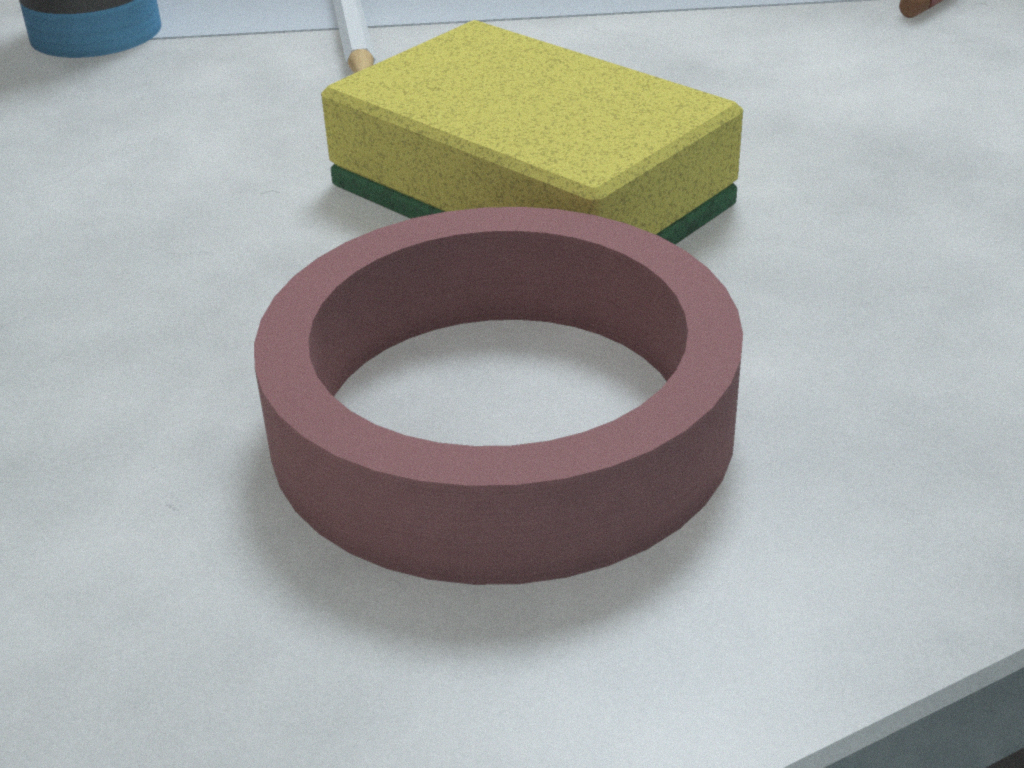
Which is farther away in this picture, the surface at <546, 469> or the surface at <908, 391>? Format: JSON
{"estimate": "surface at <908, 391>"}

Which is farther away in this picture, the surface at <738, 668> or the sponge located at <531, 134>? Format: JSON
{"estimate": "sponge located at <531, 134>"}

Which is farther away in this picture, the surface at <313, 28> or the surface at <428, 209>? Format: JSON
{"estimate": "surface at <313, 28>"}

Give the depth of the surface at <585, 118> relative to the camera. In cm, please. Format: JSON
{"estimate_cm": 33.7}

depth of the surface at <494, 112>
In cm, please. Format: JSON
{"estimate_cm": 34.2}

